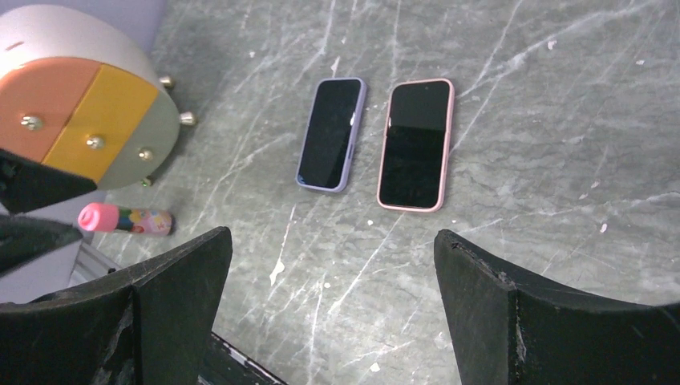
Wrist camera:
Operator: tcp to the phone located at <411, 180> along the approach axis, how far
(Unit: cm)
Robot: 17.7 cm.
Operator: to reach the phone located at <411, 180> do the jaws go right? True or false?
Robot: True.
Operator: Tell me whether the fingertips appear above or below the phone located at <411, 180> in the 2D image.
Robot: Below.
